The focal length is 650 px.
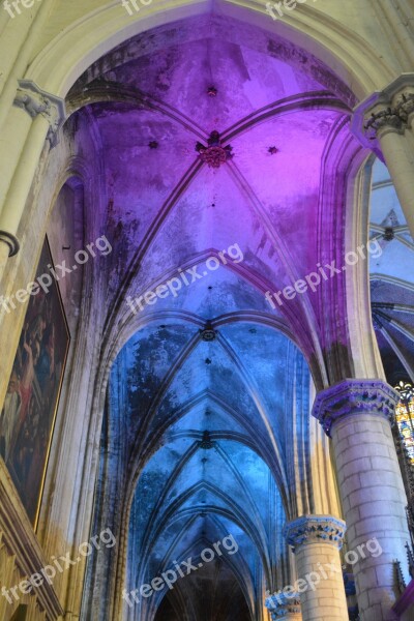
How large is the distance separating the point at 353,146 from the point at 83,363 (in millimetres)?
6136

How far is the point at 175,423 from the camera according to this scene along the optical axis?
64.0ft

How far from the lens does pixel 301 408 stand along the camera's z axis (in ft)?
54.7

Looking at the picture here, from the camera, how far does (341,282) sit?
12336 mm

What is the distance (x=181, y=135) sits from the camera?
12.8 m

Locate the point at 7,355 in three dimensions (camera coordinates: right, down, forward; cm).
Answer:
(-202, 46, 659)

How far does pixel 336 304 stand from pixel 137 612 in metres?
16.7

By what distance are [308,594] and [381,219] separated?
27.2 ft

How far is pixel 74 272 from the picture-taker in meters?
11.3

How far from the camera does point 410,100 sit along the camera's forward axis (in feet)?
21.9

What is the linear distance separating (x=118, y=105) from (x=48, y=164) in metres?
4.13

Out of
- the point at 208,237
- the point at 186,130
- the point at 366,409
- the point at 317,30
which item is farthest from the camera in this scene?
the point at 208,237

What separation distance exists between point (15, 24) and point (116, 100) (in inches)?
146

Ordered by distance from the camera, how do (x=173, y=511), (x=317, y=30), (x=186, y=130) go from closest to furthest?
1. (x=317, y=30)
2. (x=186, y=130)
3. (x=173, y=511)

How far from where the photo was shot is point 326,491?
15.4m

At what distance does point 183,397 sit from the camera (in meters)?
18.9

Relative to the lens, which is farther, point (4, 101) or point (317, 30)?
point (317, 30)

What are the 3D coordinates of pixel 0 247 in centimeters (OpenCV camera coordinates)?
(-180, -55, 568)

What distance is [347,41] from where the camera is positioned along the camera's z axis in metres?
7.95

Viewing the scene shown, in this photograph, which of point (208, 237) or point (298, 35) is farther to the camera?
point (208, 237)

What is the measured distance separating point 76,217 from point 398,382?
413 inches

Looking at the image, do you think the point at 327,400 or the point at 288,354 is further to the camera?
the point at 288,354

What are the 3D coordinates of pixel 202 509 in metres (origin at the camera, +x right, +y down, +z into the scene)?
(-0.18, 7.72, 25.16)
